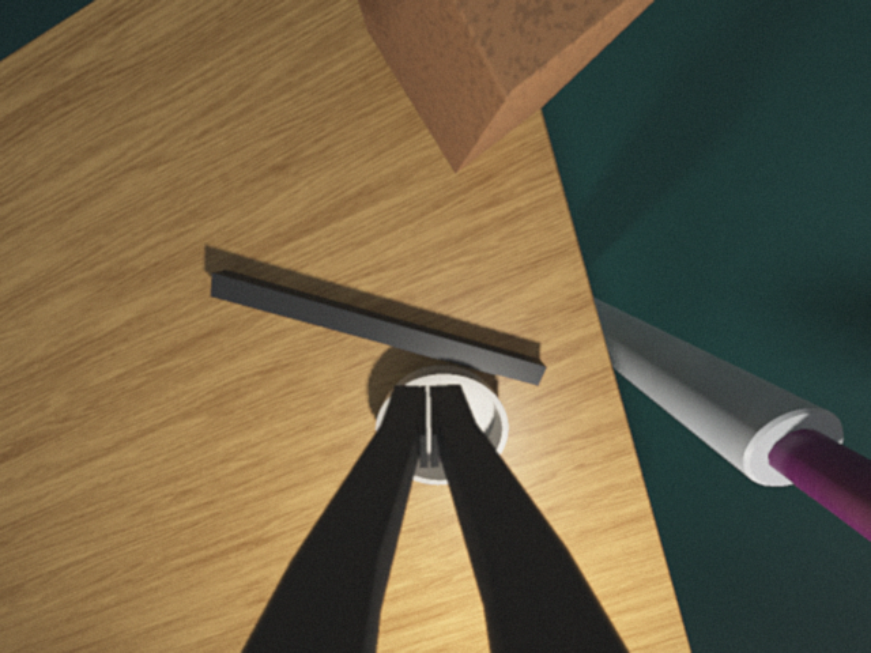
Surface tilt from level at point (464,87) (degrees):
90°
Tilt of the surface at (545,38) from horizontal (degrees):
0°
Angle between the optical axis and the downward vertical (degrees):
20°
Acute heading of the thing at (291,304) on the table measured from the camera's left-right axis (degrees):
17°
